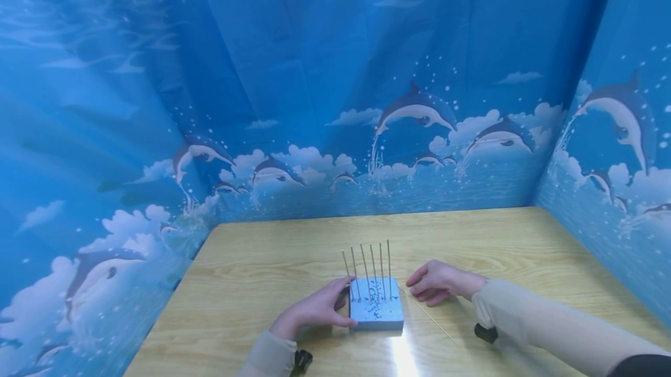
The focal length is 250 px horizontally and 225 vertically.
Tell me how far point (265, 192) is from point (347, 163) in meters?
0.26

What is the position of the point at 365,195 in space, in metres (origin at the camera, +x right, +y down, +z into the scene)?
(0.084, 0.020, 0.718)

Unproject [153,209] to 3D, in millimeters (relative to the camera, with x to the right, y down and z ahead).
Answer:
(-432, 54, 589)

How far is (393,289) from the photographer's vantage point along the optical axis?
0.51 metres

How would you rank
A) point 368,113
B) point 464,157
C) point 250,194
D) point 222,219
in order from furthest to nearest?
point 222,219 > point 250,194 > point 464,157 > point 368,113

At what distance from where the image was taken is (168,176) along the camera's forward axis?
59.1 centimetres

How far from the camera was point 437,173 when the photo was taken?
2.238ft

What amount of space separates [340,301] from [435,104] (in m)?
0.54

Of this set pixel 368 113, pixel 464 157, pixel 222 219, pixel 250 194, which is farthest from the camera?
pixel 222 219

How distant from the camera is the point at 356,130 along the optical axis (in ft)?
1.96

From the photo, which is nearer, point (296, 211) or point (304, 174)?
point (304, 174)

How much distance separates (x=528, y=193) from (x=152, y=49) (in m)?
1.01

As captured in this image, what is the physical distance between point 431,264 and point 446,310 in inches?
4.12

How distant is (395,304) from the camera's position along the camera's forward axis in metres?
0.49

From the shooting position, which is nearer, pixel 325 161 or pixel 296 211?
pixel 325 161

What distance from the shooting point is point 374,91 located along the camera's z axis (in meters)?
0.55

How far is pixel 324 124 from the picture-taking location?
0.58 m

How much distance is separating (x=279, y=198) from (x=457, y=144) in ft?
1.67

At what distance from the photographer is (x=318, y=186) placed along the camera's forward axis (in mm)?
703

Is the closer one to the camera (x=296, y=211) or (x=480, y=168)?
(x=480, y=168)

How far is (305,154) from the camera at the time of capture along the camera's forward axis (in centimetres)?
63.6

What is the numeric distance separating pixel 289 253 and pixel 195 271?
0.823ft

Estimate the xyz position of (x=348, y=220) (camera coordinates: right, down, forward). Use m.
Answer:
(0.039, 0.107, 0.759)
